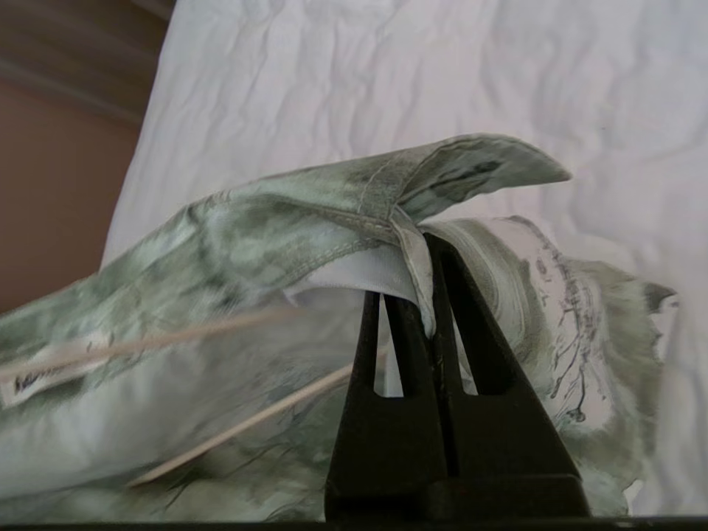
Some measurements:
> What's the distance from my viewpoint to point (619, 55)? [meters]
about 0.344m
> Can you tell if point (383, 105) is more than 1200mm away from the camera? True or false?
false
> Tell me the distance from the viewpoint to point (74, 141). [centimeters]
about 144.2cm
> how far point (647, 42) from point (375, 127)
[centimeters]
about 24.1cm
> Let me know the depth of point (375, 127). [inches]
about 18.8in
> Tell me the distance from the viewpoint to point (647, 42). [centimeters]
about 33.3cm
